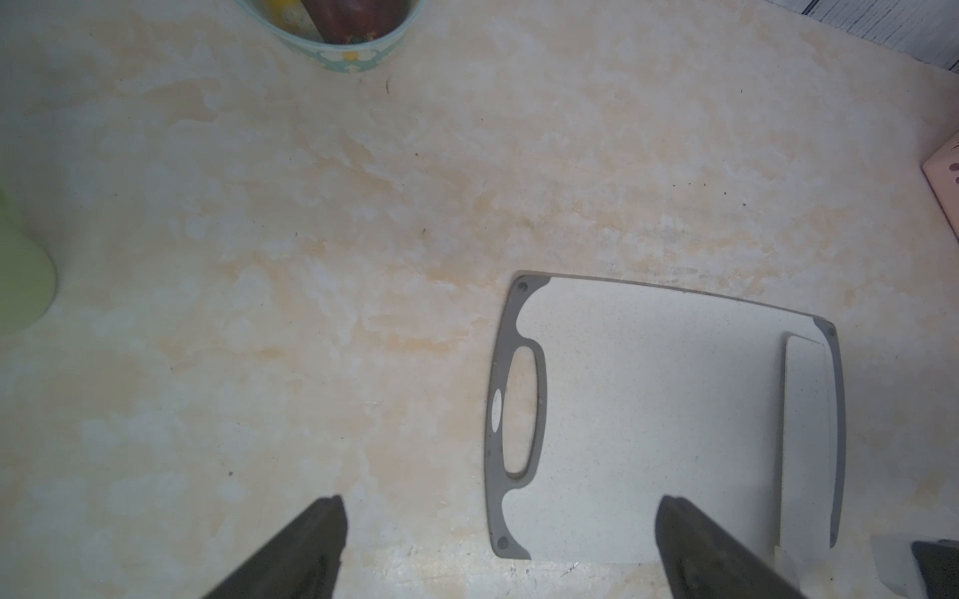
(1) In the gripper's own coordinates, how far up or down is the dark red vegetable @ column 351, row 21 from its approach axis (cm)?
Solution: 14.1 up
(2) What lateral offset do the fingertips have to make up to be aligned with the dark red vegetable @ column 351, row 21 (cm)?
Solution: 8.0 to the left
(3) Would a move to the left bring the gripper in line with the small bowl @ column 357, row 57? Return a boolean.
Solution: True
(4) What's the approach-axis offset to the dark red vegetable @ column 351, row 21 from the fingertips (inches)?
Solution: 7.3
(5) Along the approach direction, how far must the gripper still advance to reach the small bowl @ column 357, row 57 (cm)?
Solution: 18.8
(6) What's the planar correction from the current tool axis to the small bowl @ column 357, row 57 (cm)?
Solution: 8.0 to the left, then 12.5 up
